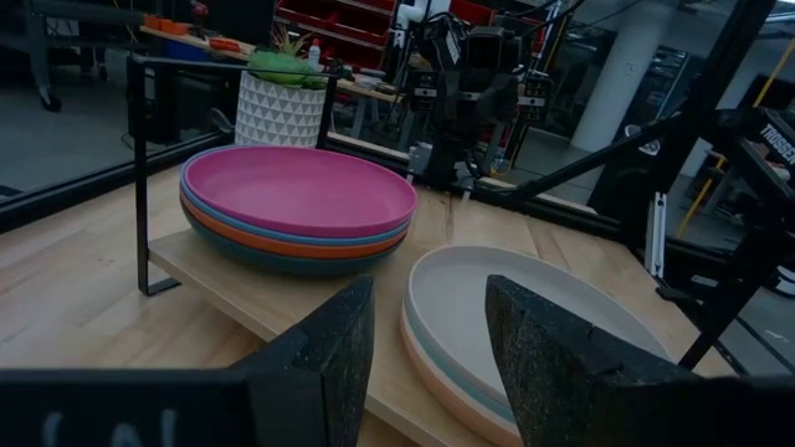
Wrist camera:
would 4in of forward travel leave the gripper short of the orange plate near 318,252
Yes.
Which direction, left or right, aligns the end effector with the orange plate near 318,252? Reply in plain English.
Left, no doubt.
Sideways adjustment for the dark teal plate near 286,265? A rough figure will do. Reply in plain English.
For the dark teal plate near 286,265: 4in to the left.
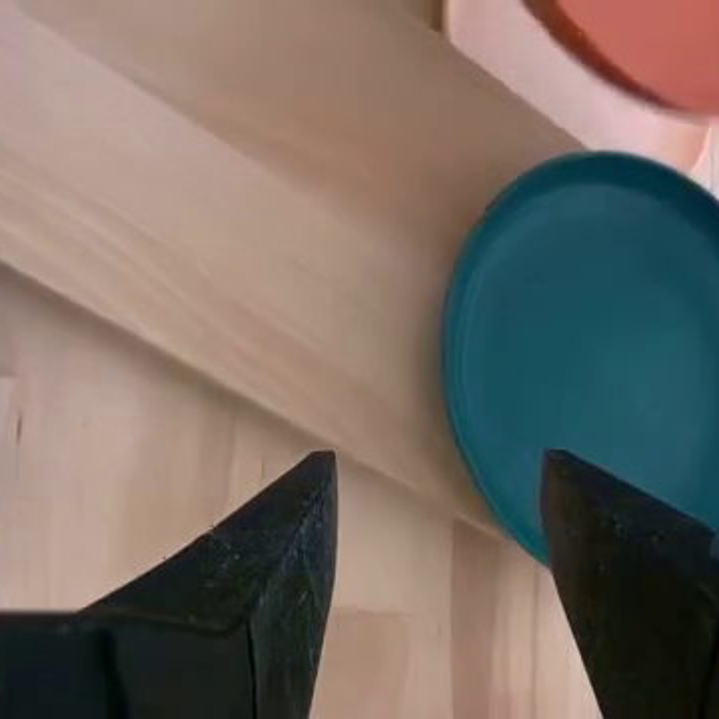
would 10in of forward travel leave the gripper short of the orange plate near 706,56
No.
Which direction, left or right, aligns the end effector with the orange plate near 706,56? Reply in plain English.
Right, no doubt.
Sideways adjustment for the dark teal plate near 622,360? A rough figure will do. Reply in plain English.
For the dark teal plate near 622,360: 4in to the right.
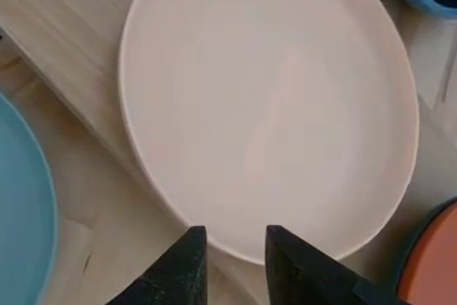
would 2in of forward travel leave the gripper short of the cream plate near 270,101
Yes.
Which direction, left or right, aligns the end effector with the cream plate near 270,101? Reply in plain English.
Right, no doubt.
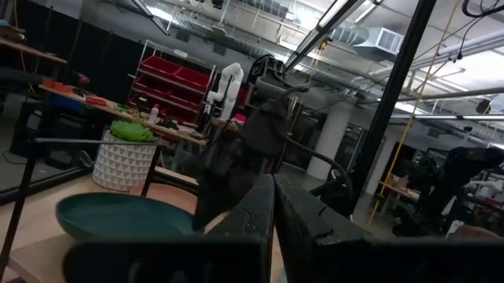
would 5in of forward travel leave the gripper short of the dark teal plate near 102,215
Yes.
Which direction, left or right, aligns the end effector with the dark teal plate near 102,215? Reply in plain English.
Left, no doubt.
